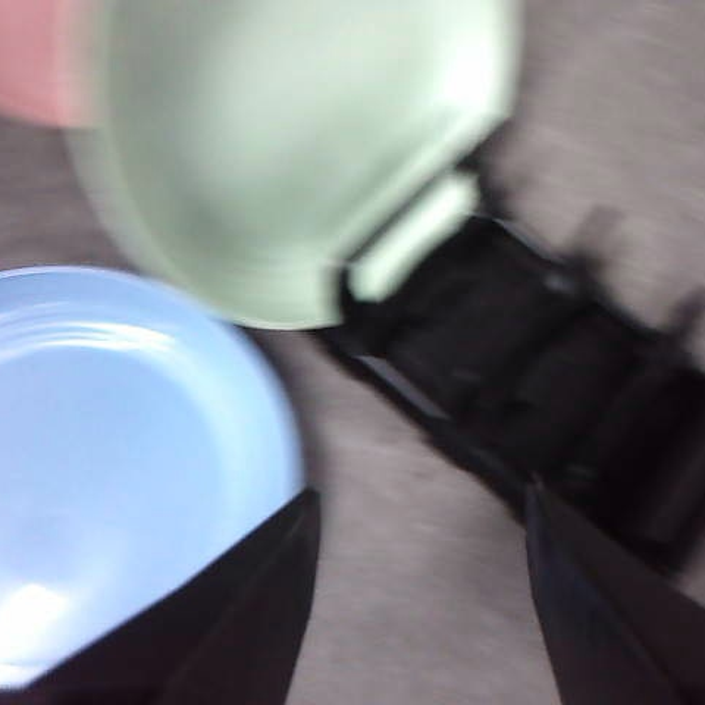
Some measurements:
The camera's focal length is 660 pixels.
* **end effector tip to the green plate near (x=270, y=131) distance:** 20.1 cm.
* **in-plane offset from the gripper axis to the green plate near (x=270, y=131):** 6.2 cm to the left; 5.7 cm up.
